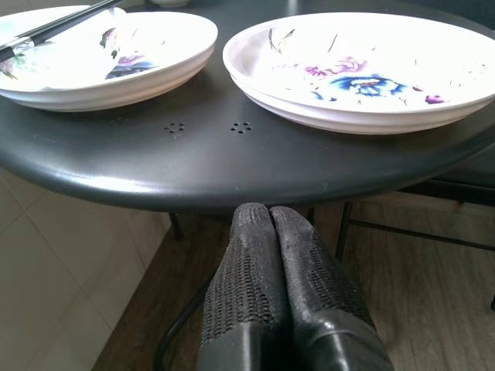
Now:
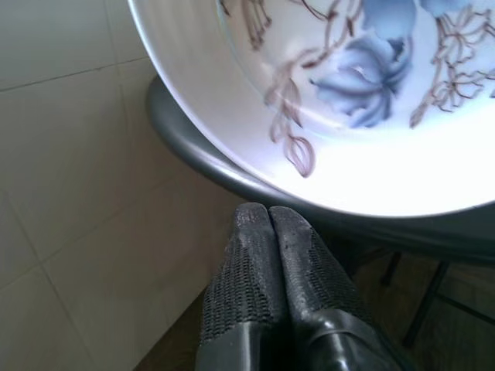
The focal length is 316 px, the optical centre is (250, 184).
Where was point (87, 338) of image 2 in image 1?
out of view
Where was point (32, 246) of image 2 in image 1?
out of view
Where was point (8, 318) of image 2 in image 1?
out of view
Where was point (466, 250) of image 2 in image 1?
[307, 195]
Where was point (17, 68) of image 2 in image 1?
out of view
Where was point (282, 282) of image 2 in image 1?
on the gripper
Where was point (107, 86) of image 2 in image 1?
out of view
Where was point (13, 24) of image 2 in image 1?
out of view
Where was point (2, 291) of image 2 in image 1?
out of view
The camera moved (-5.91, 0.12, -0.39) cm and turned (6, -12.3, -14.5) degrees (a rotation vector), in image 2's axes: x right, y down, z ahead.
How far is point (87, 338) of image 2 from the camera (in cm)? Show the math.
Match in image 1: out of view, so can't triangulate
Estimated depth ≈ 57.1 cm
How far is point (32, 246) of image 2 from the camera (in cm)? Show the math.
Match in image 1: out of view, so can't triangulate
Estimated depth ≈ 41.9 cm
